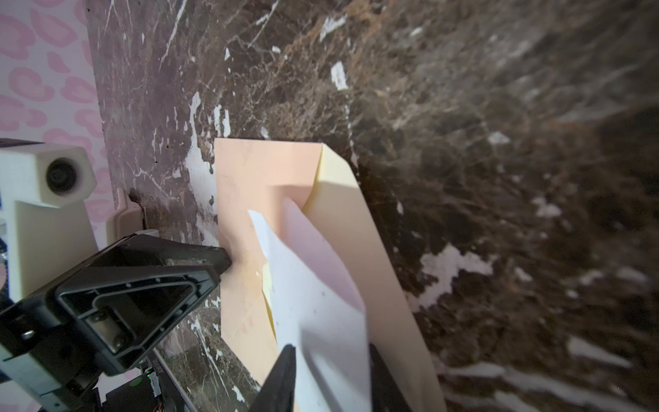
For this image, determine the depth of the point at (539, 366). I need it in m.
0.065
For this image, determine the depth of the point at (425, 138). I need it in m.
0.077
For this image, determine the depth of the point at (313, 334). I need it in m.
0.096
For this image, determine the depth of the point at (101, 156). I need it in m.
0.551
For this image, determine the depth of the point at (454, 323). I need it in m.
0.078
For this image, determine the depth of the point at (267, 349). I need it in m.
0.156
